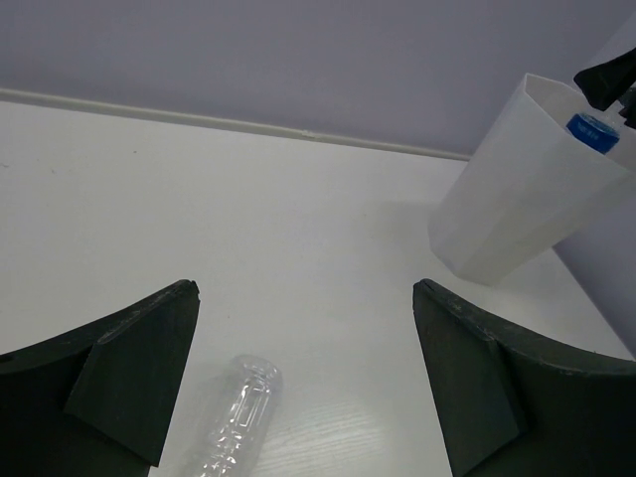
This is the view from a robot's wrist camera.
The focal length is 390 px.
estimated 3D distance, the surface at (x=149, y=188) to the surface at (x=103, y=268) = 14 centimeters
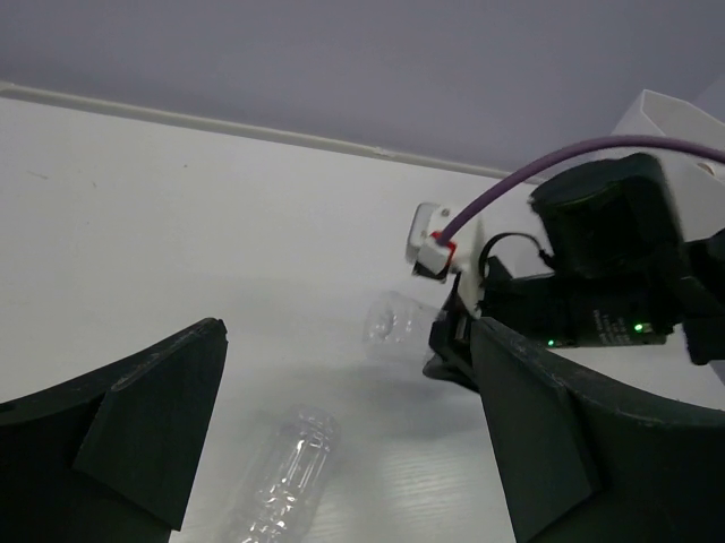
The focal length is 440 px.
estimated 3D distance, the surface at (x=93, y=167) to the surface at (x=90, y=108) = 13 centimeters
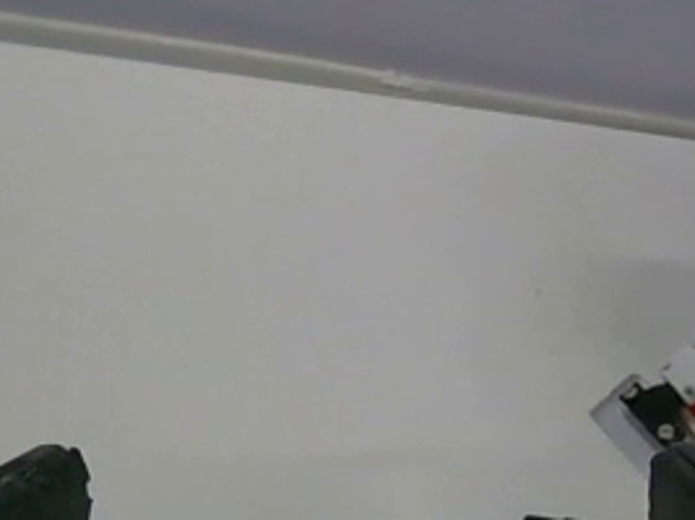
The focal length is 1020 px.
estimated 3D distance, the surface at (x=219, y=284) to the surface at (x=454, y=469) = 17 centimeters
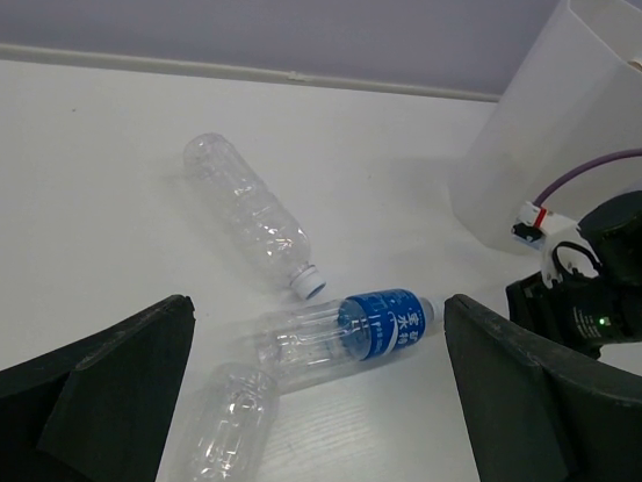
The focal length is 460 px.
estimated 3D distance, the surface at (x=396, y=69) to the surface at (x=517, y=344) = 77 centimeters
